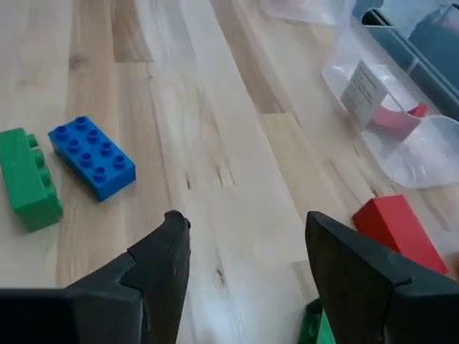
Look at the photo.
Question: If a tool sweeps the blue eight-stud brick located at (91, 157) rightward in the camera image, does the blue eight-stud brick located at (91, 157) get closer to the red brick located at (397, 232)?
(a) yes (b) no
Answer: a

Question: If the arm on the image's left takes whichever of the two is further left, which does it take, the red brick located at (397, 232) or the green block located at (316, 324)?
(a) the green block (b) the red brick
Answer: a

Question: If the camera were centred on the blue eight-stud brick located at (91, 157) and should pan to centre the green block located at (316, 324), which pan direction would be an error, right or left?
(a) right (b) left
Answer: b

Question: If the goal is to get the green brick located at (27, 179) farther from the photo's vertical midline, should I tap its left or right side?
(a) right (b) left
Answer: a

Question: If the photo is trimmed a little at a time from the bottom, which of the green block located at (316, 324) or the red brick located at (397, 232) gets cut off first?
(a) the green block (b) the red brick
Answer: a

